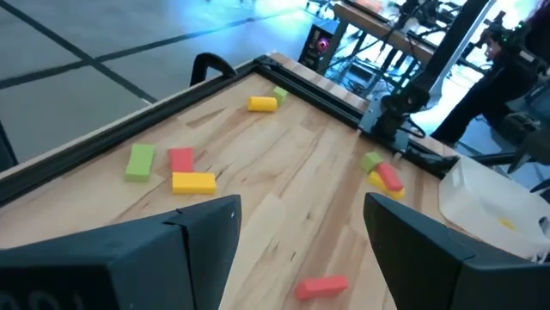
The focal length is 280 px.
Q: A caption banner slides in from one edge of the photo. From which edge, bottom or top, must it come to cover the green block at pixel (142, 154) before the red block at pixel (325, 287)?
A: top
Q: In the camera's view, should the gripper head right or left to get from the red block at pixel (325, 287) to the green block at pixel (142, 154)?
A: left
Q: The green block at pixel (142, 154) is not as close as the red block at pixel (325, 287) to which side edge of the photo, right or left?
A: right
